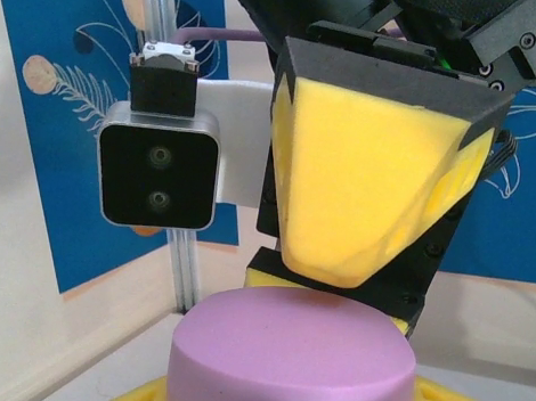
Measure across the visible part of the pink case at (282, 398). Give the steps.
True span ≈ 3.5 cm
Endpoints: (167, 398), (412, 398)
Span in pixels = 412 - 167 = 245 px
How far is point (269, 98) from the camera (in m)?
0.164
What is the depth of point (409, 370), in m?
0.065
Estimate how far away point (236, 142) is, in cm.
17.0
